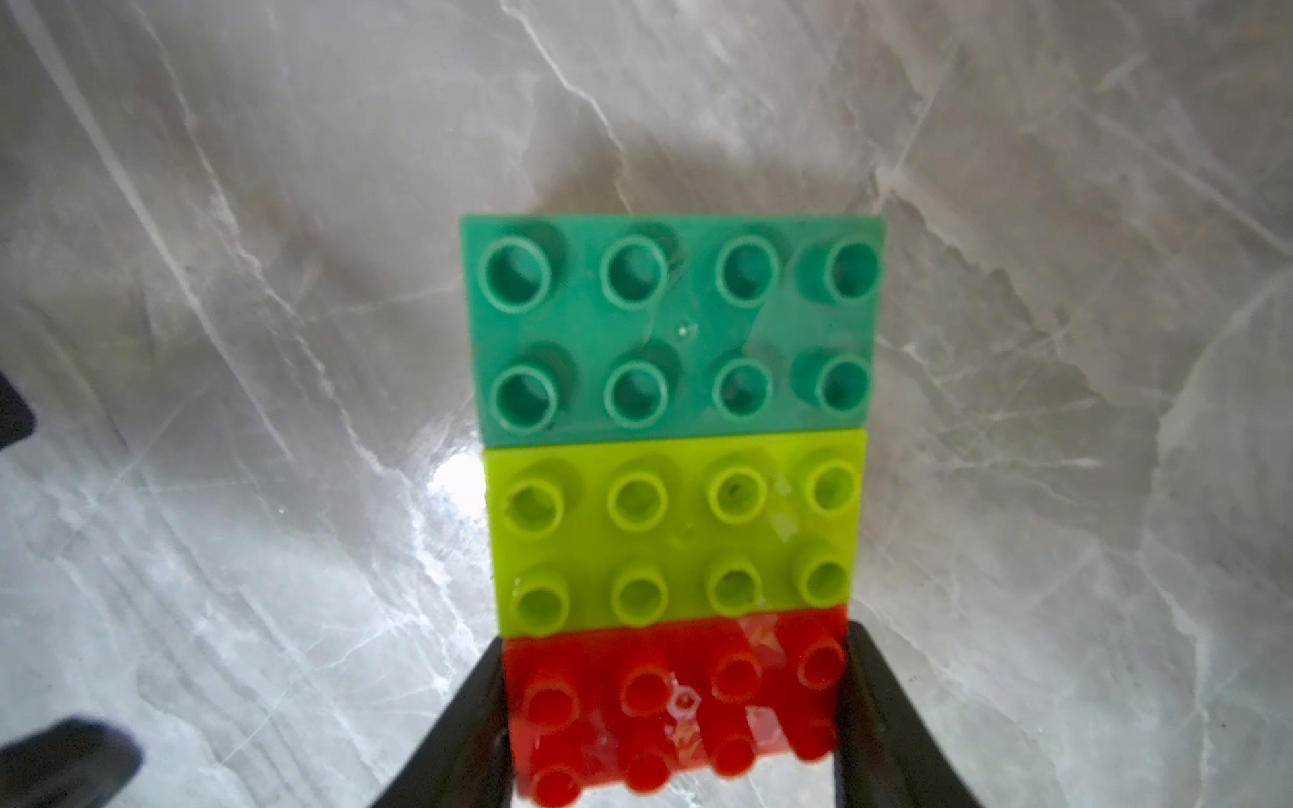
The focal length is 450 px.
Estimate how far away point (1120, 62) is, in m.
0.098
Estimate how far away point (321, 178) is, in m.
0.097
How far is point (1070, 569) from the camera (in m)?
0.126
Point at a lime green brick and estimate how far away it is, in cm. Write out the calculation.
Pixel: (644, 531)
Opposite edges: (491, 544), (857, 523)
Apparent size = √((857 - 491)² + (544 - 523)²) = 367 px
Actual size ≈ 6.1 cm
Depth = focal length · actual size / apparent size = 450 · 6.1 / 367 = 7.5 cm
